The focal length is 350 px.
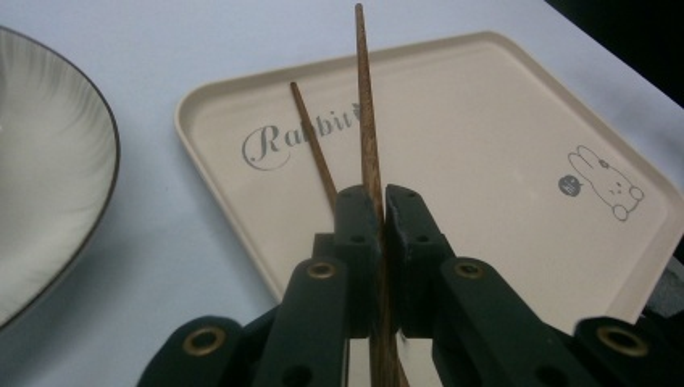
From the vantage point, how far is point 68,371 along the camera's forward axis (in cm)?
13.2

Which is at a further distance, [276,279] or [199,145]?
[199,145]

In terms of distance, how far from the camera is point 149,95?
0.694 feet

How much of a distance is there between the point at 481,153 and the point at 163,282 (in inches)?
9.45

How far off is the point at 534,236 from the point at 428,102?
0.440ft

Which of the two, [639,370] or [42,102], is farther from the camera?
[42,102]

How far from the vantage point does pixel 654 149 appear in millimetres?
389

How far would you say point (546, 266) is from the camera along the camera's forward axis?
23.8cm

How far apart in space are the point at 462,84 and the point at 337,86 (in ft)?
0.432

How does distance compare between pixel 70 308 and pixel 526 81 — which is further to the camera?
pixel 526 81

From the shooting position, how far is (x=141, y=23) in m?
0.242

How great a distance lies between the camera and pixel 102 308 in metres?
0.146

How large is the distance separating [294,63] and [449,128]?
0.440 feet

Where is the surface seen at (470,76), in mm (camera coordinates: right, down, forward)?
(125, -114, 340)

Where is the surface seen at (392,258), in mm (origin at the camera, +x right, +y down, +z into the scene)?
(13, 16, 89)

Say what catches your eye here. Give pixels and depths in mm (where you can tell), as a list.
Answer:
- clamped chopstick (367, 121)
- loose chopstick (313, 149): 225 mm

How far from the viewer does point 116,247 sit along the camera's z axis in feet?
0.525

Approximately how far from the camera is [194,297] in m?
0.160
